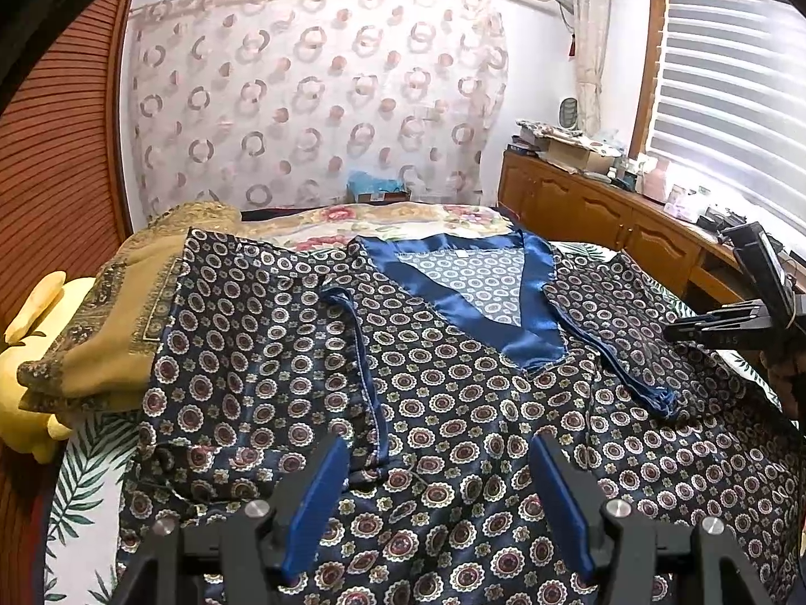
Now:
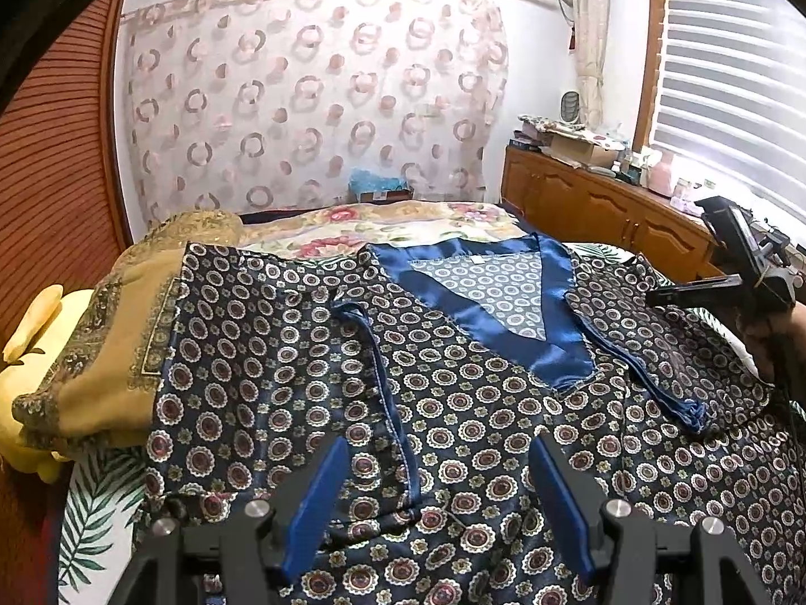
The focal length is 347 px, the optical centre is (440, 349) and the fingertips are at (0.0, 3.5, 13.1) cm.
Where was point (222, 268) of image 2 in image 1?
[220, 253]
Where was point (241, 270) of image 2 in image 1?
[238, 255]
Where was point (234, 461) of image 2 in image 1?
[222, 422]
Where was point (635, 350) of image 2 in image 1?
[607, 339]
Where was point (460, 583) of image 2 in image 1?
[418, 535]
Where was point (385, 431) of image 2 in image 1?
[360, 399]
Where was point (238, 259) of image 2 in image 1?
[236, 245]
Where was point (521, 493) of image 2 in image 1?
[483, 457]
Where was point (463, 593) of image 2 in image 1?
[420, 544]
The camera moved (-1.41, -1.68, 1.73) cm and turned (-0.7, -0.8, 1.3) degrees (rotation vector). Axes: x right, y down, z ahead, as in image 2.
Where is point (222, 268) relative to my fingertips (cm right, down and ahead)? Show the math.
Same point in image 1: (220, 253)
Lens distortion: too large to triangulate
Depth ~ 22.3 cm
Right of the camera ~ -16.8 cm
Down from the camera ~ -6.2 cm
Offset = (right, down, depth) - fingertips = (-16.8, -6.2, 22.3) - (0.0, 3.5, 13.1) = (-16.8, -9.7, 9.2) cm
Between the fingers? no
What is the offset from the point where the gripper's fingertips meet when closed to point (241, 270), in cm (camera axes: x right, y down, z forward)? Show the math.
Same point in image 1: (238, 255)
Lens distortion: too large to triangulate
Depth ~ 24.5 cm
Right of the camera ~ -16.3 cm
Down from the camera ~ -6.5 cm
Offset = (right, down, depth) - fingertips = (-16.3, -6.5, 24.5) - (0.0, 3.5, 13.1) = (-16.3, -10.0, 11.4) cm
Between the fingers? no
